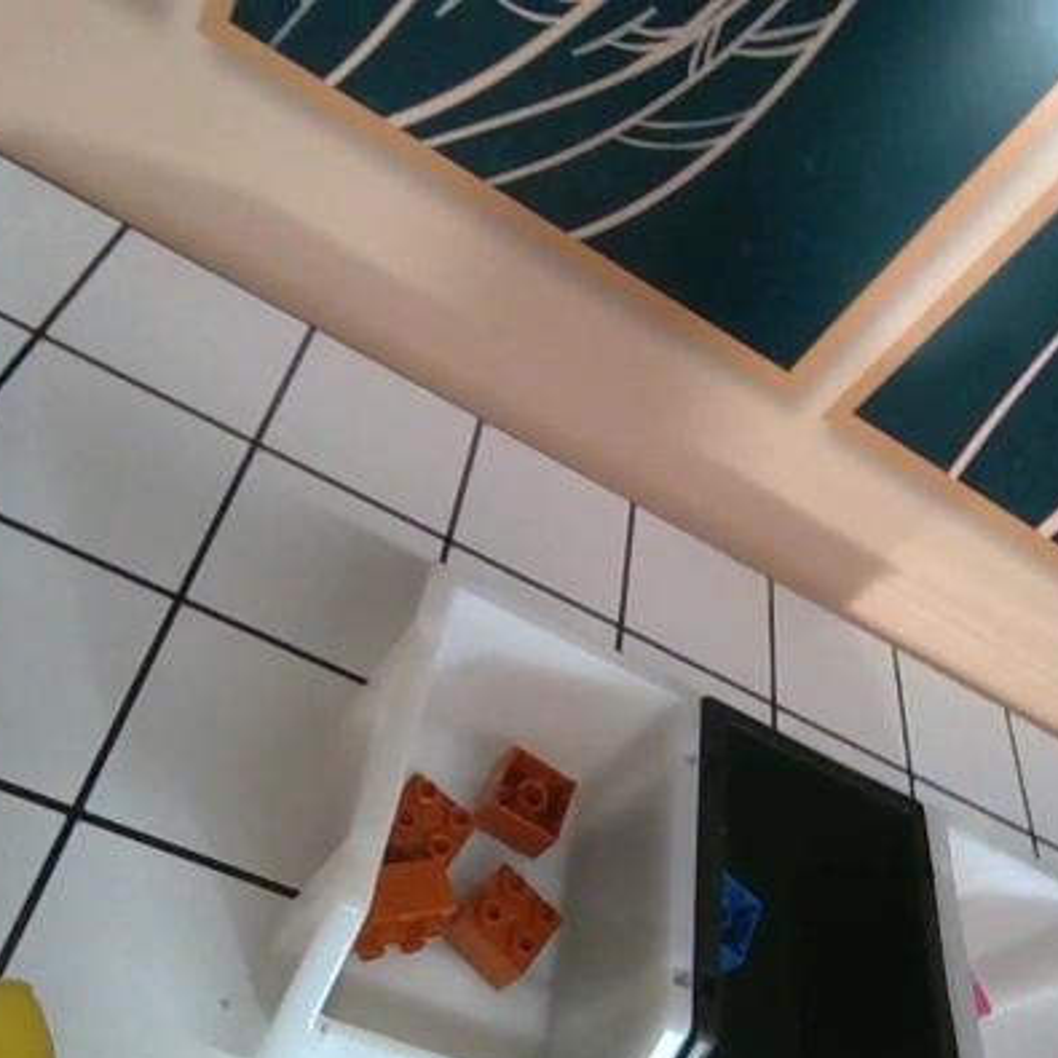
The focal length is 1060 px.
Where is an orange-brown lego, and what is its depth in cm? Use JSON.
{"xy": [502, 925], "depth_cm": 38.8}
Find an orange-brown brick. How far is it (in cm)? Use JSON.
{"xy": [413, 903], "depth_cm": 35.8}
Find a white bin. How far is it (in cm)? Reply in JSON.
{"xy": [603, 1037], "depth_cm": 35.7}
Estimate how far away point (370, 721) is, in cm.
39.3
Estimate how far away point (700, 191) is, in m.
0.48
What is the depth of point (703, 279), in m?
0.52
